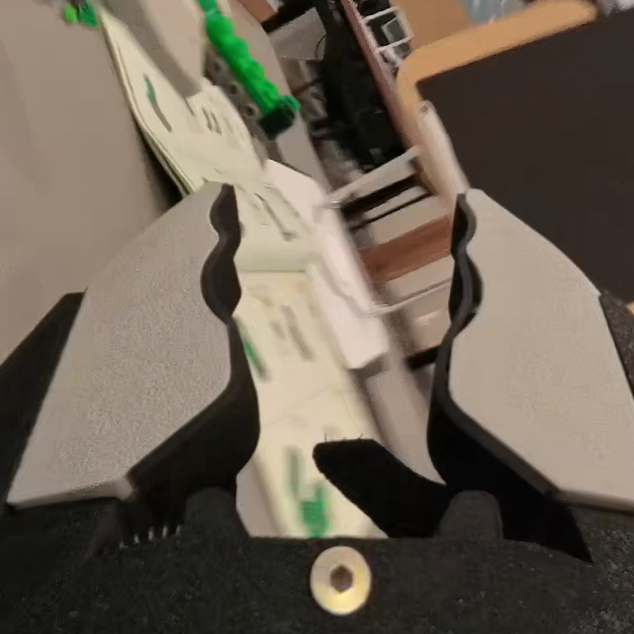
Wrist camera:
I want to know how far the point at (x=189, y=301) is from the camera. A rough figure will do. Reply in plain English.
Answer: The z-distance from the camera to the point at (x=189, y=301) is 9 cm.
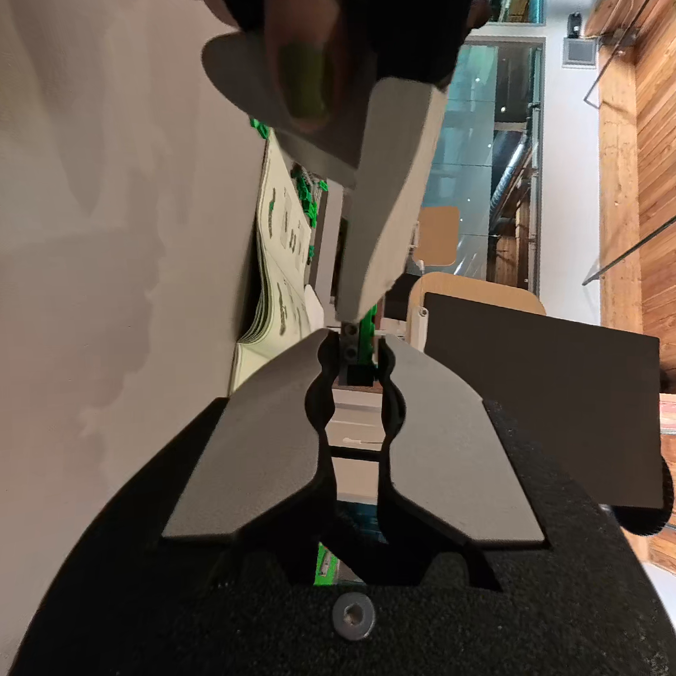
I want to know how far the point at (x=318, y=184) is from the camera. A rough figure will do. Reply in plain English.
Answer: The z-distance from the camera to the point at (x=318, y=184) is 52 cm.
